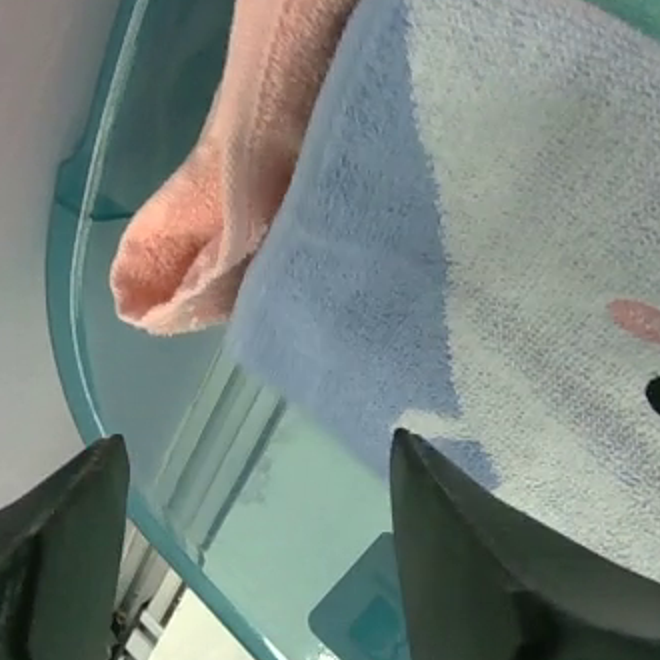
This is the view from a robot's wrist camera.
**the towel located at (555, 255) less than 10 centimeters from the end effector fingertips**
yes

